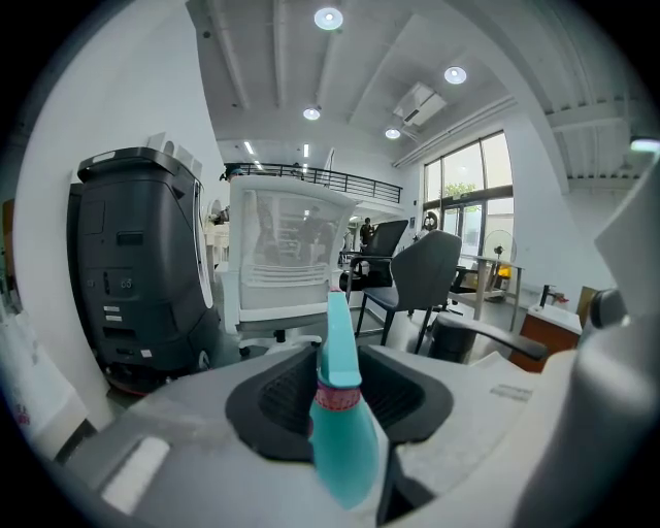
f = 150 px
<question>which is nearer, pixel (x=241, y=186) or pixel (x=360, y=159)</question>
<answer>pixel (x=241, y=186)</answer>
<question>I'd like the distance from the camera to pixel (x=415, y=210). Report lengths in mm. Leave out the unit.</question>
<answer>4771</answer>
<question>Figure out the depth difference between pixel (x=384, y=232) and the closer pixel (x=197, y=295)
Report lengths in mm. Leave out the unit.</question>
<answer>695</answer>
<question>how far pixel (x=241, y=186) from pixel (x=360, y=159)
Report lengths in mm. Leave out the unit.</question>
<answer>6124</answer>
